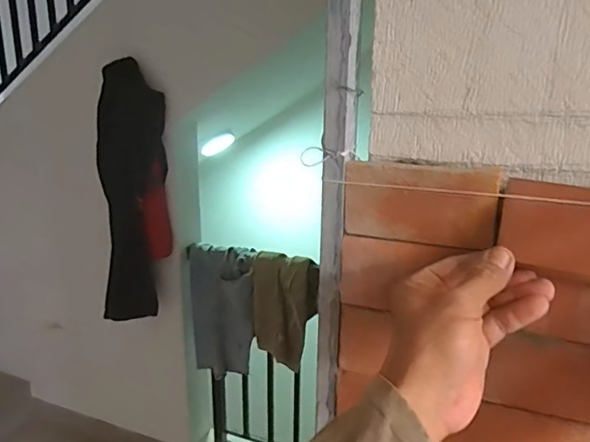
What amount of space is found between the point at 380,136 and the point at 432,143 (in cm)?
4.2

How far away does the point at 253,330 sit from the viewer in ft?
5.725

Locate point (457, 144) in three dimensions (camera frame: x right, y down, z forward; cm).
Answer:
(12.6, -5.9, 37.3)

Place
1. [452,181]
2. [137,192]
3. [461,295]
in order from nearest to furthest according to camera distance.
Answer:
[461,295] → [452,181] → [137,192]

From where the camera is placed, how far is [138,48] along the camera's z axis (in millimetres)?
1657

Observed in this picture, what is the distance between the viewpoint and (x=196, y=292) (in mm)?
1768

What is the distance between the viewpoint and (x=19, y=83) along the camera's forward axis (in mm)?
1928

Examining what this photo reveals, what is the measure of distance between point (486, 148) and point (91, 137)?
5.332 ft

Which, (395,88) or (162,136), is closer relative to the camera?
(395,88)

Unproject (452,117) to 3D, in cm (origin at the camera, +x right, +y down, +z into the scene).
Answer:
(12.1, -7.9, 36.9)

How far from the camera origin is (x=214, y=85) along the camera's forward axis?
1.851 m

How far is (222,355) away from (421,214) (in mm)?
1564

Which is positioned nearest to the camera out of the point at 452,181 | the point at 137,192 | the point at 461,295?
the point at 461,295

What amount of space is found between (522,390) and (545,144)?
19.2 cm

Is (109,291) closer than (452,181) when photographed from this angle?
No

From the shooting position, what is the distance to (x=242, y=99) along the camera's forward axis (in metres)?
2.039

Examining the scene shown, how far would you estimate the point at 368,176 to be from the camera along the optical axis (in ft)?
1.255

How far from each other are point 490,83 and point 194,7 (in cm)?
164.4

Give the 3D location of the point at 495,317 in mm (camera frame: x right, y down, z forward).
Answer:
(138, 66, 333)

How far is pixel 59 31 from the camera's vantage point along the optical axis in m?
1.761

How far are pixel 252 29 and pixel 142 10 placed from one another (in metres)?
0.448

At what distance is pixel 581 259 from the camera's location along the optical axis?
320 mm

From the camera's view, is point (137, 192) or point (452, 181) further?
point (137, 192)
